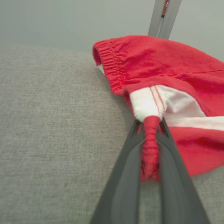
lens-to-spot at (80, 212) distance - 9.7 centimetres
sensor-to-spot at (97, 189) distance - 10.6 centimetres
the pale plain wall located at (24, 18) depth - 49.4 centimetres
3D dist the pale plain wall located at (24, 18) to the spot at (80, 212) - 57.5 centimetres
camera range to the spot at (212, 17) - 43.6 centimetres
depth at the spot at (99, 62) - 18.4 centimetres
camera-to-spot at (115, 103) distance - 16.6 centimetres
